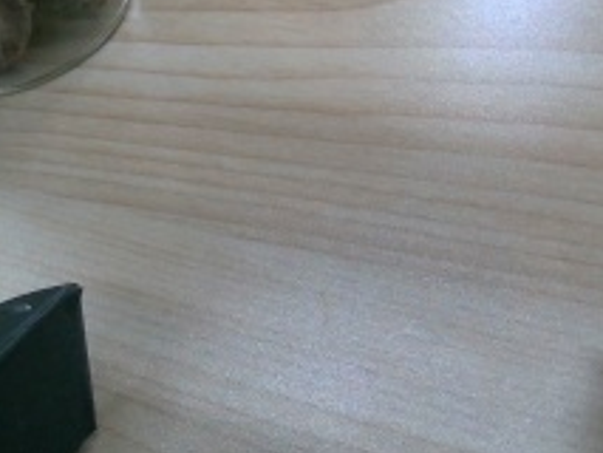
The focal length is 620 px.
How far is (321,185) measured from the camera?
0.391ft

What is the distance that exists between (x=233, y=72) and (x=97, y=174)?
36 millimetres

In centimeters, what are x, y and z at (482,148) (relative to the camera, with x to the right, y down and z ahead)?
(3.6, -1.5, 12.3)

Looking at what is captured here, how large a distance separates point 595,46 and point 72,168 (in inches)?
4.53

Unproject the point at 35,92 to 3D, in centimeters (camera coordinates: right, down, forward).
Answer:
(-5.6, -2.8, 13.3)

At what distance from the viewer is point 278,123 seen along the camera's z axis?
0.127 meters

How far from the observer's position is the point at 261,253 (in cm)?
11.2

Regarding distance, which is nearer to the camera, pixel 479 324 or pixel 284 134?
pixel 479 324

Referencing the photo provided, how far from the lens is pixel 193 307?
10.6 centimetres

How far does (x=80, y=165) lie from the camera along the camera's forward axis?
0.123 m

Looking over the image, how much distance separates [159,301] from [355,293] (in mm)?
34

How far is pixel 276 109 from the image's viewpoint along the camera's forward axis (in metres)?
0.129

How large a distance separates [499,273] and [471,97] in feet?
0.136

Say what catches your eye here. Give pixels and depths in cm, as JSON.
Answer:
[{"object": "pale woodgrain table", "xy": [462, 140], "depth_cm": 12.4}]

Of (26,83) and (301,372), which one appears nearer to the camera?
(301,372)

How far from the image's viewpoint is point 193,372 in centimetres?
10.0

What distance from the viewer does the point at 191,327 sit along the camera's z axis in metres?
0.104
